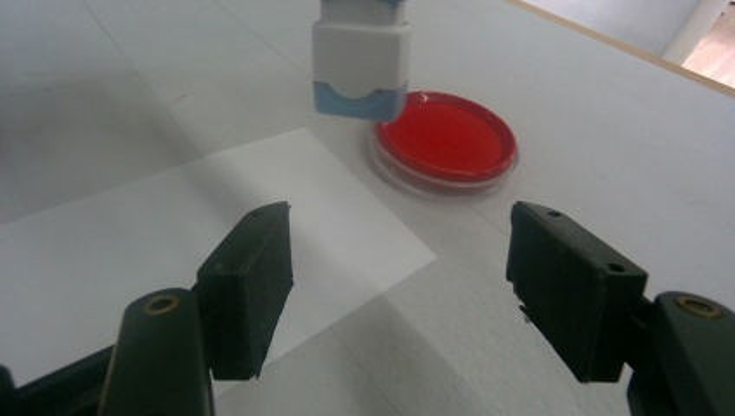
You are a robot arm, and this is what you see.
**Question:** Estimate the distance from the camera to the spot at (621, 195).
(a) 0.204 m (b) 0.300 m (c) 0.139 m
**Answer:** a

**Question:** How far away from the viewer does the spot at (399, 352) sit?
(a) 0.078 m (b) 0.129 m
**Answer:** b

**Question:** How far into the scene is the spot at (451, 198), counting from the camera?
(a) 0.046 m (b) 0.372 m (c) 0.092 m (d) 0.185 m
**Answer:** d

**Question:** From where the camera stands, is the spot at (602, 361) or the spot at (611, 92) closer?
(a) the spot at (611, 92) (b) the spot at (602, 361)
**Answer:** b

**Question:** How far away does the spot at (219, 40) sit from the point where this was shot?
(a) 0.166 m (b) 0.270 m (c) 0.440 m (d) 0.716 m
**Answer:** b

**Question:** What's the camera's distance to the spot at (274, 156)?
(a) 0.191 m (b) 0.133 m
**Answer:** a

**Question:** what is distance between the spot at (451, 198) and the spot at (399, 352)
(a) 0.040 m (b) 0.175 m (c) 0.084 m
**Answer:** c

**Question:** how far the spot at (611, 92) from the spot at (274, 156)
(a) 0.264 m (b) 0.146 m
**Answer:** a

